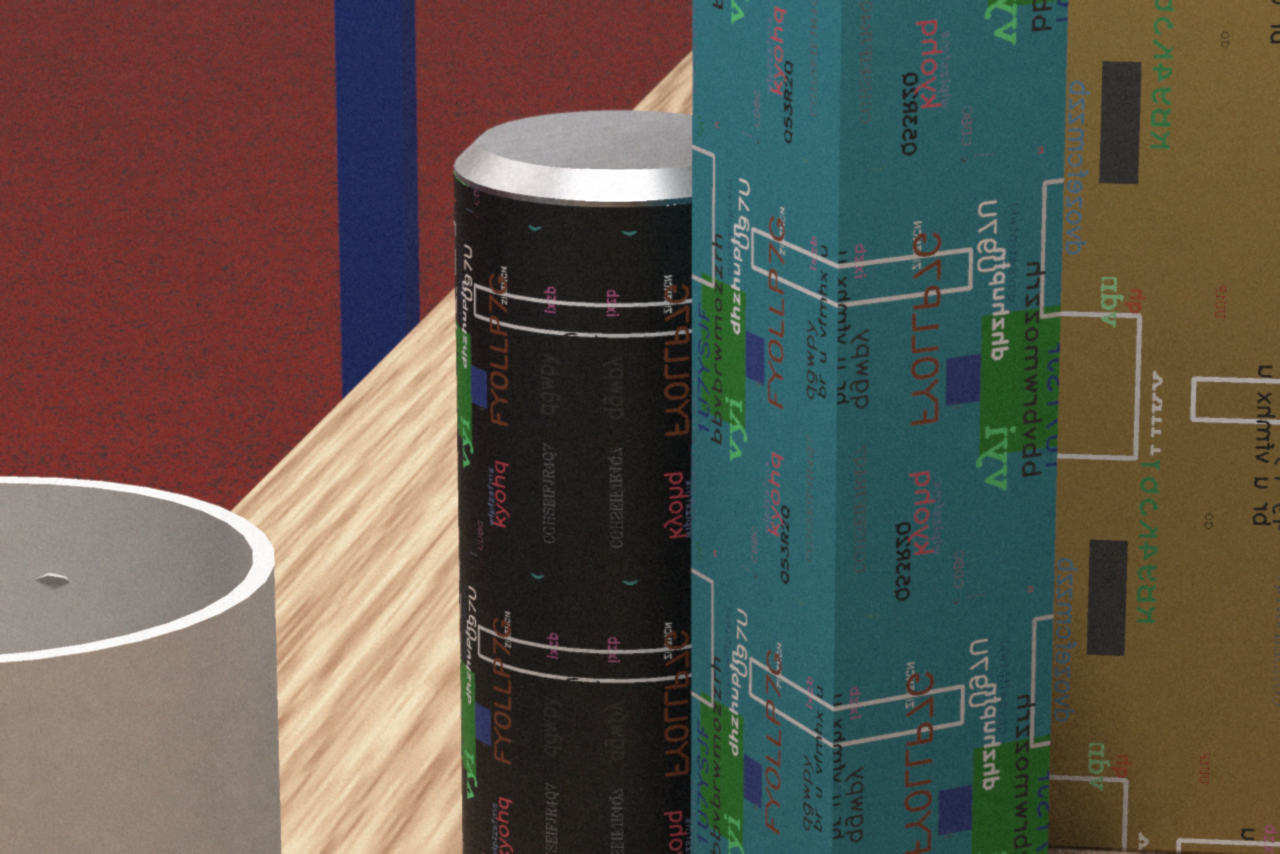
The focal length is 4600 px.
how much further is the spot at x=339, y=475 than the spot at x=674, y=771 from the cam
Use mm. 283
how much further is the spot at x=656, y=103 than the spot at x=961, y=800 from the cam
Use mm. 713
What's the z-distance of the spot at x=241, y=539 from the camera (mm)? 671
